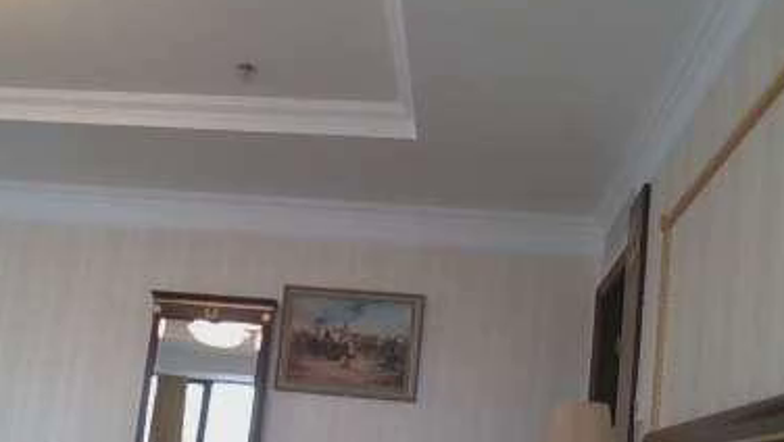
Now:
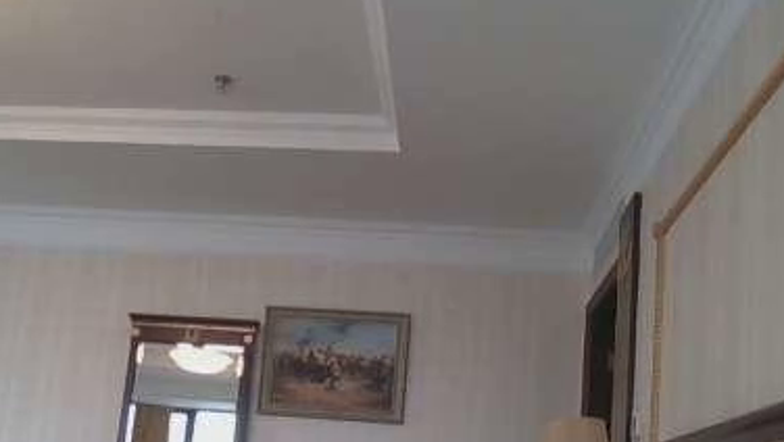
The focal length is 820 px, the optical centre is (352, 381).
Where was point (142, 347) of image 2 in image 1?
[164, 322]
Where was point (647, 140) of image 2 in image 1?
[658, 133]
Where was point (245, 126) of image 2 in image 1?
[266, 111]
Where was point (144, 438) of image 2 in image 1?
[163, 408]
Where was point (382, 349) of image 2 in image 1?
[396, 329]
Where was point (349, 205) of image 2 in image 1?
[366, 187]
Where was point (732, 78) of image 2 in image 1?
[738, 81]
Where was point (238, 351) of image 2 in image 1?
[256, 328]
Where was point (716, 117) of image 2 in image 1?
[722, 118]
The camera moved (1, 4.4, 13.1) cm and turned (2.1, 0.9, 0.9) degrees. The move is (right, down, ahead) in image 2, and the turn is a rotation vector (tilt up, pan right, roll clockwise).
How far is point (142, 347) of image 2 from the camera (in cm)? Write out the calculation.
Match in image 1: (164, 322)
Lens distortion: small
Corrected for the turn = (164, 322) rotated by (-2.1, -0.9, -0.9) degrees = (150, 355)
Shift in x = 150 - 142 = 8 px, too small to triangulate
Depth: about 439.5 cm
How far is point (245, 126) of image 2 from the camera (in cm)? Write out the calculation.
Match in image 1: (266, 111)
Lens distortion: small
Corrected for the turn = (266, 111) rotated by (-2.1, -0.9, -0.9) degrees = (250, 145)
Shift in y = 145 - 126 = 19 px
Pixels from centre = 145 - 381 = -236 px
Depth = (focal length * move down - pixels from centre * move ahead) / shift = (820 * 4.4 - (-236) * 13.1) / 19 = (3608 - (-3091.6)) / 19 = 6699.6 / 19 = 352.6 cm
